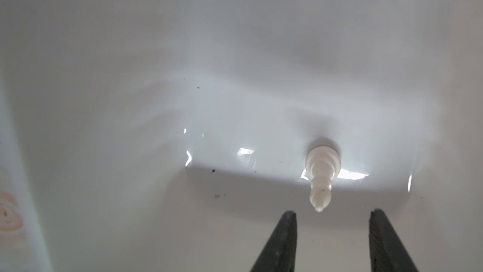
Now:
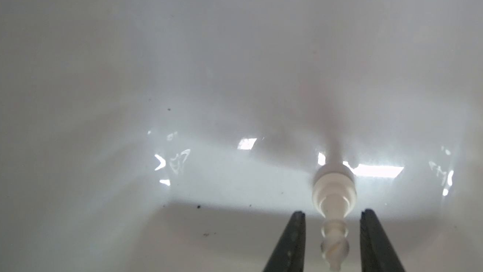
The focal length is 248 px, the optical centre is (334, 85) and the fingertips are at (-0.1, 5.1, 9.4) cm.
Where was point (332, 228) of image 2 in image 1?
[319, 182]
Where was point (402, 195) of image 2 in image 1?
[379, 168]
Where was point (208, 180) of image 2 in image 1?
[222, 149]
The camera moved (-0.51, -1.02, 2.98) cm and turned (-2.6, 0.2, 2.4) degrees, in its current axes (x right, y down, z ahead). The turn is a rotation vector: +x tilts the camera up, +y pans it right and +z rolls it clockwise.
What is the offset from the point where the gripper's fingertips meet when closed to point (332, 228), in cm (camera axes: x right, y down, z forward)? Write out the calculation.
Match in image 1: (319, 182)
Lens distortion: small
Corrected for the turn = (319, 182) rotated by (2.6, -0.2, -2.4) degrees = (322, 170)
Disparity in y = 170 - 228 = -58 px
Pixels from centre = 170 - 85 = 85 px
Depth = (focal length · move down - pixels from centre · move ahead) / disparity = (248 · (-1.02) - 85 · 2.98) / (-58) = (-252.96 - 253.3) / (-58) = -506.26 / (-58) = 8.7 cm
Right of the camera ≈ -0.1 cm
Down from the camera ≈ 4.7 cm
From the fingertips = (right, down, depth) - fingertips = (-0.1, 4.7, 8.7) - (-0.1, 5.1, 9.4) = (0.0, -0.4, -0.7) cm
Between the fingers? yes
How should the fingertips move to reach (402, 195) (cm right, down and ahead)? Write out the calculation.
Match in image 1: (379, 168)
Lens distortion: small
Corrected for the turn = (379, 168) rotated by (2.6, -0.2, -2.4) degrees = (381, 154)
Disparity in y = 154 - 195 = -41 px
Pixels from centre = 154 - 85 = 69 px
Depth = (focal length · move down - pixels from centre · move ahead) / disparity = (248 · (-1.02) - 69 · 2.98) / (-41) = (-252.96 - 205.62) / (-41) = -458.58 / (-41) = 11.2 cm
Right of the camera ≈ 3.1 cm
Down from the camera ≈ 4.7 cm
From the fingertips = (right, down, depth) - fingertips = (3.1, 4.7, 11.2) - (-0.1, 5.1, 9.4) = (3.2, -0.4, 1.8) cm
Between the fingers? no
